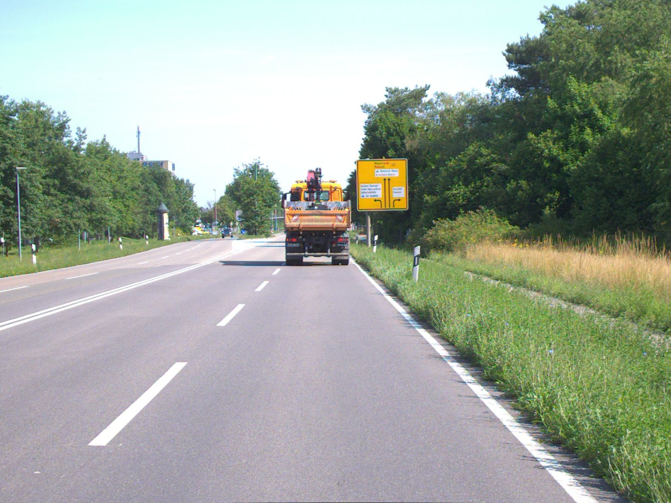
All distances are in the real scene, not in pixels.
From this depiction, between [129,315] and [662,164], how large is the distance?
4198cm

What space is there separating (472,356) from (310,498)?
335 inches

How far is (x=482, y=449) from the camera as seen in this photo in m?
9.83

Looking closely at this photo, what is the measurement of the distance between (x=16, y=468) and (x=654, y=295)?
16.9 metres

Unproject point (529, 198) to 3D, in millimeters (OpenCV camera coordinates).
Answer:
(9991, -2738, 73870)

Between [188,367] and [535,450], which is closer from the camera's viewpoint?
[535,450]

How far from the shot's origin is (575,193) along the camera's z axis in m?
72.9

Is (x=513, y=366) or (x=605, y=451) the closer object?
(x=605, y=451)

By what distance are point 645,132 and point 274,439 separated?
58.1m

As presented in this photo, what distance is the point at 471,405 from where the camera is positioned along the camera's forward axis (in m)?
12.1

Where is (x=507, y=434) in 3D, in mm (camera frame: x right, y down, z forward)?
(1271, 1339, 10611)

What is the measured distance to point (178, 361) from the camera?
15.6 m

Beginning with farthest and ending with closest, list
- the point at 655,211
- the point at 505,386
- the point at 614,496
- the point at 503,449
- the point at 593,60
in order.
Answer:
1. the point at 593,60
2. the point at 655,211
3. the point at 505,386
4. the point at 503,449
5. the point at 614,496

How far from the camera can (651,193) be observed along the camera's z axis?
63.5 metres

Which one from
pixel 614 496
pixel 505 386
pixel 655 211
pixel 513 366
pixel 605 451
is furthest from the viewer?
pixel 655 211

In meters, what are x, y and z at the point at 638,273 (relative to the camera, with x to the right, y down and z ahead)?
(6.36, 0.45, 30.14)

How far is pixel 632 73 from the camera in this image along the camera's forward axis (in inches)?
2972

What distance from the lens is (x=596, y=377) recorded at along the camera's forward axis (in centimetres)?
1219

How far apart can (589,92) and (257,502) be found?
67.9 metres

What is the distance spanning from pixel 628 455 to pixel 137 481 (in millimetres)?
2876

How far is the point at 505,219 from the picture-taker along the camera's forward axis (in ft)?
241

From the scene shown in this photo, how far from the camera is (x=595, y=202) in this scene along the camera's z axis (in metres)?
66.1

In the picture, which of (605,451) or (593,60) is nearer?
(605,451)
